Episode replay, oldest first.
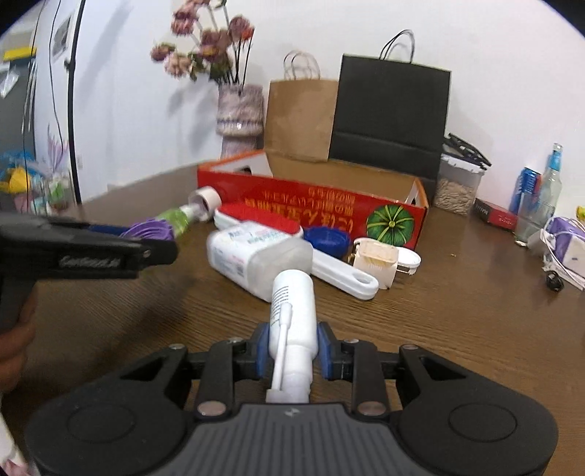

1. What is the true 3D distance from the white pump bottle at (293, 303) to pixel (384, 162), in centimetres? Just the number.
52.3
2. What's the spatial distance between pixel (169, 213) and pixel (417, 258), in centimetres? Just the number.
30.8
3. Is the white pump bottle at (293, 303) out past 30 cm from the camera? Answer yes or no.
no
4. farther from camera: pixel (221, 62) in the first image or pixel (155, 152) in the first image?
pixel (155, 152) in the first image
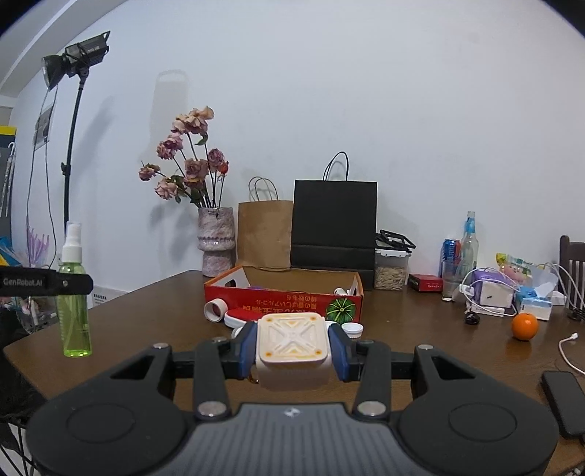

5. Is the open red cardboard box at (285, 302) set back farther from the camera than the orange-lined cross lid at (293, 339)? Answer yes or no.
yes
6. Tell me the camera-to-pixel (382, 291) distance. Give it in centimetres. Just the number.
78.8
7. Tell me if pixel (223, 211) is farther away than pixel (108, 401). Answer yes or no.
yes
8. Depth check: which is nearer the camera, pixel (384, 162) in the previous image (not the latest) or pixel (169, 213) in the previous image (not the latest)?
pixel (169, 213) in the previous image (not the latest)
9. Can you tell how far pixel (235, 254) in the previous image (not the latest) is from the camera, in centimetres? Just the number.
22.5
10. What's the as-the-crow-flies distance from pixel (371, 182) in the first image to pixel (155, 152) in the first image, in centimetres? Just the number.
90.0
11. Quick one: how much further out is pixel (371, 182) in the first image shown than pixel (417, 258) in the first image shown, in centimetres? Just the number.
21.6
